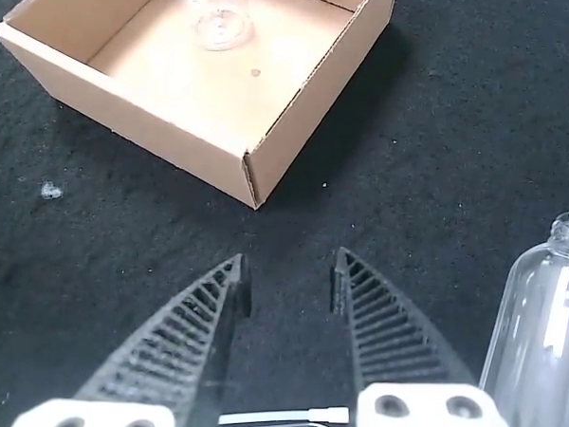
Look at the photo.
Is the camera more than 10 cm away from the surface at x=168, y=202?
yes
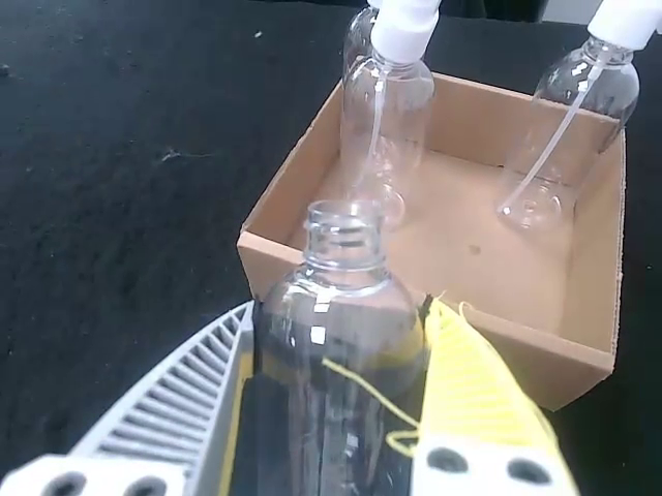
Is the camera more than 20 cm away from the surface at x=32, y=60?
yes
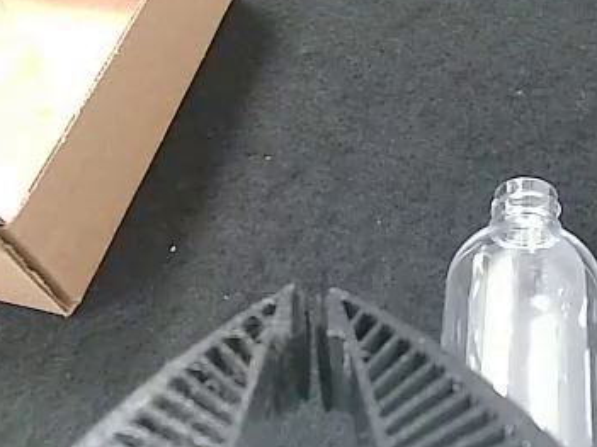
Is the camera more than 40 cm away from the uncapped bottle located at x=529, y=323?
no
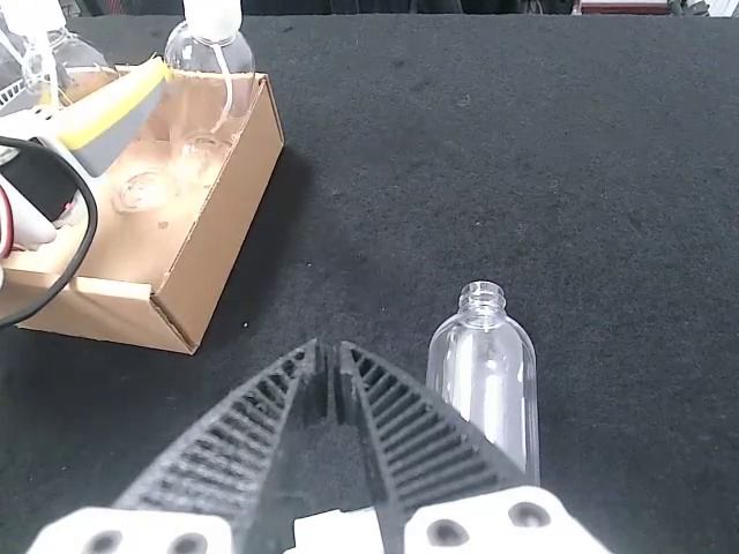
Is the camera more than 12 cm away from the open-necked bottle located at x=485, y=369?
yes
